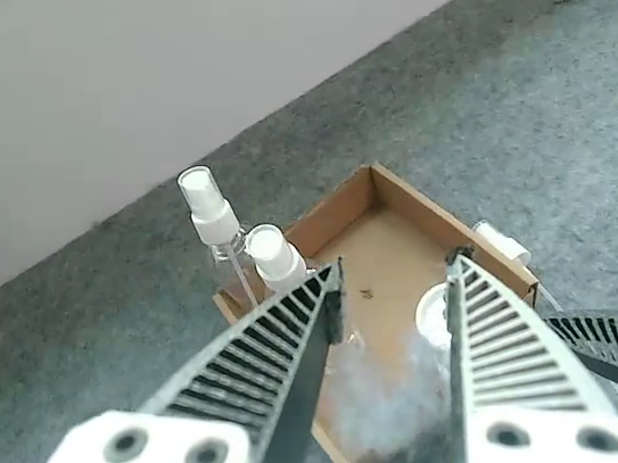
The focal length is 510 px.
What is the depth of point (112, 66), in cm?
40.8
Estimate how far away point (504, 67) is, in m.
0.476
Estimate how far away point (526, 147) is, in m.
0.414
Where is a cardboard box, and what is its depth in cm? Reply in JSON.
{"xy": [393, 237], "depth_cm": 39.4}
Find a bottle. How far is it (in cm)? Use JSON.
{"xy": [215, 223], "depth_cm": 28.0}
